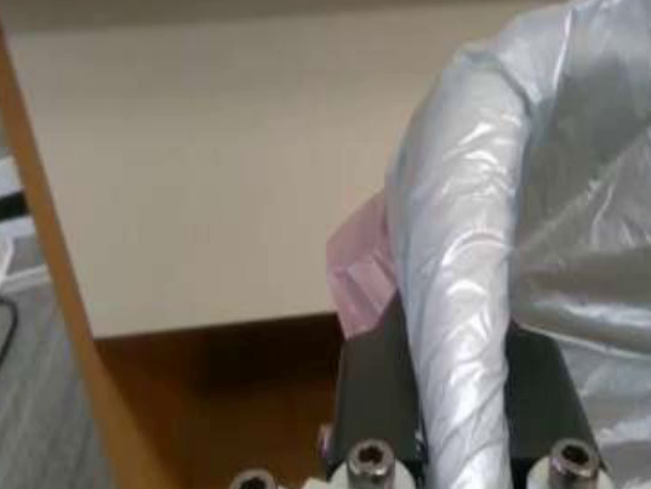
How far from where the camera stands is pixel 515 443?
0.303 feet

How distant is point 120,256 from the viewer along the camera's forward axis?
330 millimetres

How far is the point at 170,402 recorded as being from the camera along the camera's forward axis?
490 mm

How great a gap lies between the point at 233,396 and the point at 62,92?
35.7cm

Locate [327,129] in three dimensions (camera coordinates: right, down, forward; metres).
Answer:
(0.002, -0.043, 0.302)

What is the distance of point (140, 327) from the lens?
350 mm

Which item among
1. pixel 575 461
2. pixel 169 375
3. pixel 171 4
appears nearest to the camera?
pixel 575 461

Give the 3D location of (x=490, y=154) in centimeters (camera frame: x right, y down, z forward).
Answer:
(3.2, -1.3, 11.4)

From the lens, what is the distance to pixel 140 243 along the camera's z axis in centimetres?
32.7

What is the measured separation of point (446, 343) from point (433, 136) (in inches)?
1.41

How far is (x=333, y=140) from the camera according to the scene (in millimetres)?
305

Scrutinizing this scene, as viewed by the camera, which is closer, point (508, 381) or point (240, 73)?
point (508, 381)

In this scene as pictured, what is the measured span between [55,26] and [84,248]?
89mm

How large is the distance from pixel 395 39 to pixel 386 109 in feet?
0.088

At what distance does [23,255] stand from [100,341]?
645 mm

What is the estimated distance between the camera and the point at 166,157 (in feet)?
1.007

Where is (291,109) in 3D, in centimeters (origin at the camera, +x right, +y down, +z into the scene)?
(-1.6, -4.9, 29.7)

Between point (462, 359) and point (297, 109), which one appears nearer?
point (462, 359)

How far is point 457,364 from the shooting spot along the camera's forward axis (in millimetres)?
98

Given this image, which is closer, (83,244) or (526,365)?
(526,365)

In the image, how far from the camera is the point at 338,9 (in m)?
0.277

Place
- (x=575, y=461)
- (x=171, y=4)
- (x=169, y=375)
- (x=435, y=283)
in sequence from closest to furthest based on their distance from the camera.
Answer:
(x=575, y=461) → (x=435, y=283) → (x=171, y=4) → (x=169, y=375)

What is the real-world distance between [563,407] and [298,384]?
0.525 meters
